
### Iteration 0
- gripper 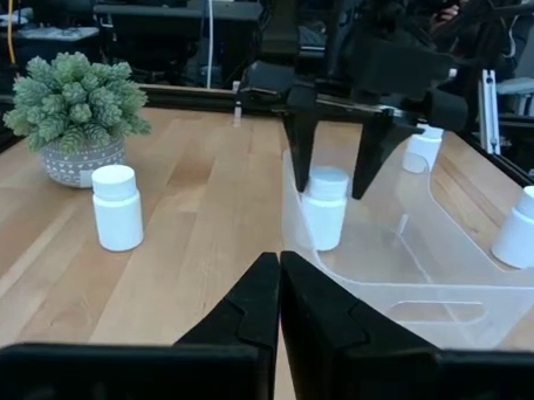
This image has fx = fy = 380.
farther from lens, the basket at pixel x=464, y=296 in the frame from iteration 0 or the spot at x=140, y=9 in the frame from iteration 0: The spot at x=140, y=9 in the frame from iteration 0.
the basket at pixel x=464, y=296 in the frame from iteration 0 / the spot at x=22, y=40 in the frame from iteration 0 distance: 93 in.

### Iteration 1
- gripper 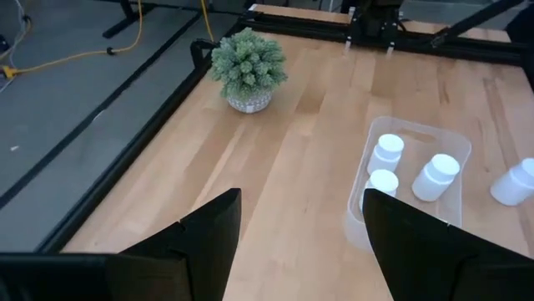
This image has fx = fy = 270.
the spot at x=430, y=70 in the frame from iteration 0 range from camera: 10 in.
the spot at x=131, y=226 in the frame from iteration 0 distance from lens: 13 in.
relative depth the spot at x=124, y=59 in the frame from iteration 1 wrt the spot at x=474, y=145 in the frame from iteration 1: 81 in.
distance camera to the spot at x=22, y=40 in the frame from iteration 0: 74 in.
